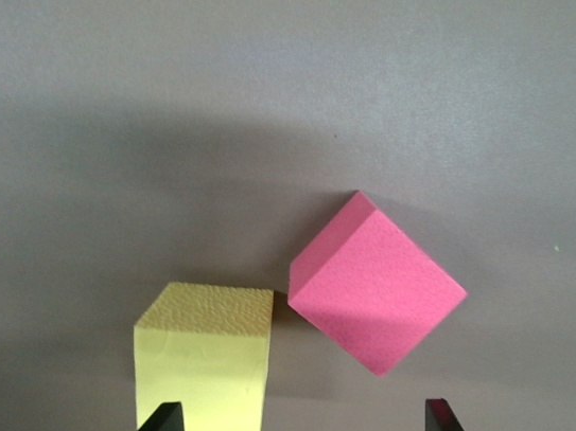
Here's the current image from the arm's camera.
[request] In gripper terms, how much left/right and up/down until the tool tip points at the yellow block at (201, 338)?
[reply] Left 49 mm, up 19 mm.
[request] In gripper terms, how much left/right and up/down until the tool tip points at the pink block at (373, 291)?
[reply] Right 30 mm, up 41 mm.
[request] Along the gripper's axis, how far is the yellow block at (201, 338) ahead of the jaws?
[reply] 27 mm.
